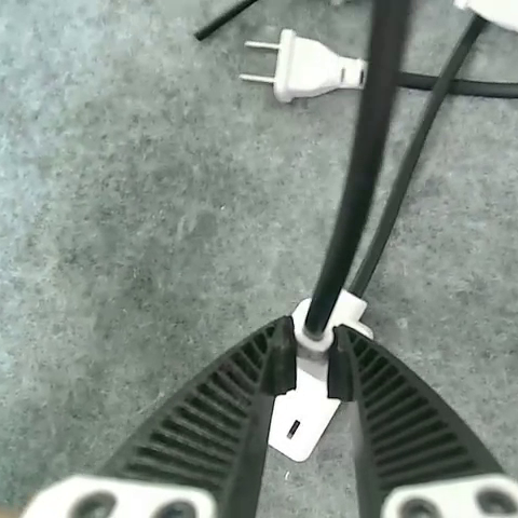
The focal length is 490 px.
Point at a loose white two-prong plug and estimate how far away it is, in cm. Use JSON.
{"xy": [307, 67], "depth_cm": 17.2}
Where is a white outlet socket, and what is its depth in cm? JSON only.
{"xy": [303, 422], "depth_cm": 17.3}
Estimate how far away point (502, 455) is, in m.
0.172
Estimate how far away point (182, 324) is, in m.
0.185
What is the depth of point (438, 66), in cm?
17.3
